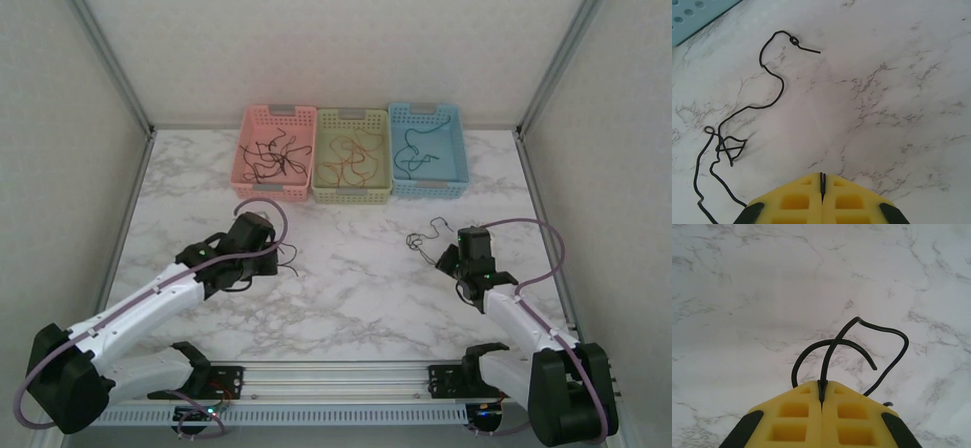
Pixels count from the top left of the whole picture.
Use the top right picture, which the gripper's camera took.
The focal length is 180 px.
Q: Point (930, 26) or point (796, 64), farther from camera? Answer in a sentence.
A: My answer is point (796, 64).
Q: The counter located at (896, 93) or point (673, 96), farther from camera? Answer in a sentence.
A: My answer is point (673, 96).
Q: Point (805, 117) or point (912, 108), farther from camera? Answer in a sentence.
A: My answer is point (805, 117).
